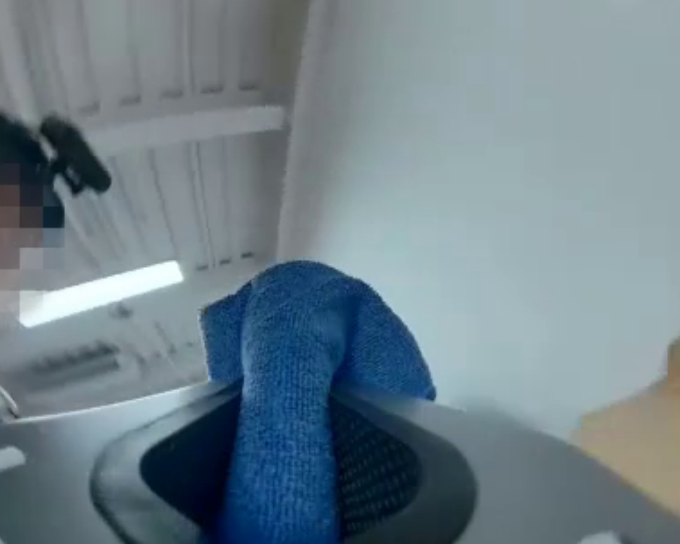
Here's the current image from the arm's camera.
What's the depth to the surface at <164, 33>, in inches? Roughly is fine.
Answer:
36 inches
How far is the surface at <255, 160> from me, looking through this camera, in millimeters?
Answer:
1794 millimeters
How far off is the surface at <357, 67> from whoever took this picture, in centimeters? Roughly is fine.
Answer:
100 centimeters
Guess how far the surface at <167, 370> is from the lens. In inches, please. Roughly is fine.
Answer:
122 inches
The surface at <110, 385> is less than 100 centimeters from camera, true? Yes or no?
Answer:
no
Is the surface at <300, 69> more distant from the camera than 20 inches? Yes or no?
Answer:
yes
